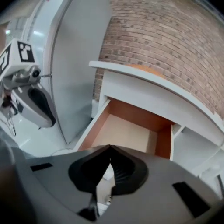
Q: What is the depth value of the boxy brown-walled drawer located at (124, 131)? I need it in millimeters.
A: 301 mm or so.
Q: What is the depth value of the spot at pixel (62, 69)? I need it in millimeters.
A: 306 mm or so.
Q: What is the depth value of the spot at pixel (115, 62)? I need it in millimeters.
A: 608 mm or so.
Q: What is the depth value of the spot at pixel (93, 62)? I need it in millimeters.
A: 133 mm or so.
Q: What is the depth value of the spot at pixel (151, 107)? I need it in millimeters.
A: 182 mm or so.
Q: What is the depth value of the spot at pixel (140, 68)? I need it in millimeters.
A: 433 mm or so.
